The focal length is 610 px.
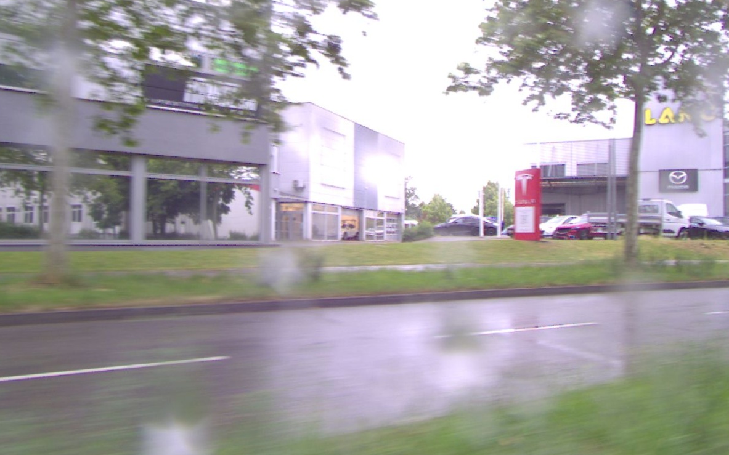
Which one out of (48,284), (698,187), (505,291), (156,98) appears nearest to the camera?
(48,284)

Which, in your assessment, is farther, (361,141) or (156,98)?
(361,141)

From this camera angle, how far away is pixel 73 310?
28.4 ft

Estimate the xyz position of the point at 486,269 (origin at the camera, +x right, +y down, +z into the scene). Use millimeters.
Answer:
(2988, 979, 14986)

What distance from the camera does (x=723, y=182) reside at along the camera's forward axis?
55.8m

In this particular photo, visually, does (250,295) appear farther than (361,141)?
No

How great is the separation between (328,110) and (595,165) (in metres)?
29.0

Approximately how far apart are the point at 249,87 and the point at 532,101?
9.82 meters

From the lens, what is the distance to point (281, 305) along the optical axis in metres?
10.3

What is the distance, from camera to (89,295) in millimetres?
9170

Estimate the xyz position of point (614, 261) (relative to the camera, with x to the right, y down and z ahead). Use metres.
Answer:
(6.31, 0.83, 15.55)

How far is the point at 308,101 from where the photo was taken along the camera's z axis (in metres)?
47.7

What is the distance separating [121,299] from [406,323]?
14.4 feet

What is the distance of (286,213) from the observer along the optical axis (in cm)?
4821

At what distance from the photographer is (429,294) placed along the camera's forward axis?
11.9 meters

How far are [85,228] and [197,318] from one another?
482 inches

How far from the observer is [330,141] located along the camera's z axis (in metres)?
51.5

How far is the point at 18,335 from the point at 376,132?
2136 inches

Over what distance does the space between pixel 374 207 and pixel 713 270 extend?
52895 mm

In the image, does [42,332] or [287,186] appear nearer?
[42,332]

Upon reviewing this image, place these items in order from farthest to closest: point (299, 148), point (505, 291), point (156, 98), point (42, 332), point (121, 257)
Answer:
point (299, 148)
point (156, 98)
point (121, 257)
point (505, 291)
point (42, 332)

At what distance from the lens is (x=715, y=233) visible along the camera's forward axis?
34.4 meters

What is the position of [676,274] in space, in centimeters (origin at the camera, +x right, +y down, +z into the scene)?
(811, 118, 1603)
